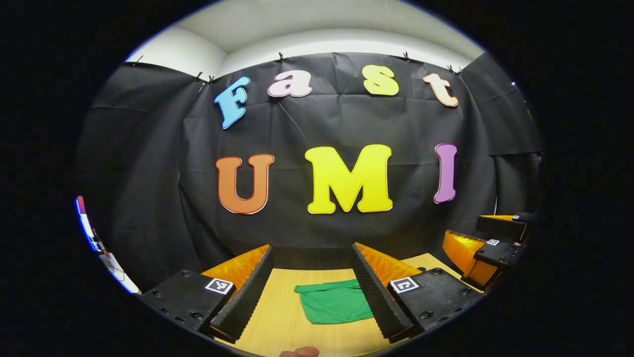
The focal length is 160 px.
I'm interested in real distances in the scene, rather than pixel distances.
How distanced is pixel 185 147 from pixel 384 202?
100.9cm

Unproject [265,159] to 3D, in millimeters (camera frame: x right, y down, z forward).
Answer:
(-204, -97, 617)

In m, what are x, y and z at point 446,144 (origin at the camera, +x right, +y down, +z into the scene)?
(0.572, -0.181, 0.501)

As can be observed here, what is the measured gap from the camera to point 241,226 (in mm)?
610

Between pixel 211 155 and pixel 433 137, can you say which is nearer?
pixel 433 137

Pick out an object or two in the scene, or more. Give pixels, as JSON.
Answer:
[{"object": "green shirt", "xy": [333, 307]}, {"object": "table", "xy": [277, 322]}]

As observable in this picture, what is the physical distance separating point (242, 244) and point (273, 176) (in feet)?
1.25

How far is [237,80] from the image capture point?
2.125 ft

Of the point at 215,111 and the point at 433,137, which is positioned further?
the point at 215,111

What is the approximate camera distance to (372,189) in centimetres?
56.0

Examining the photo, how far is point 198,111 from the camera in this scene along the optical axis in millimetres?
656

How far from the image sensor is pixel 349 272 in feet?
1.90

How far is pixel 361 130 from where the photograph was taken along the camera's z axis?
0.57 m

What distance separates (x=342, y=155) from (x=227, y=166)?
1.650 feet

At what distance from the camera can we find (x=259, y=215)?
0.60 metres

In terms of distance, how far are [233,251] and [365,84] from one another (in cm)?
108.9

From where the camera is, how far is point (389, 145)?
556 millimetres
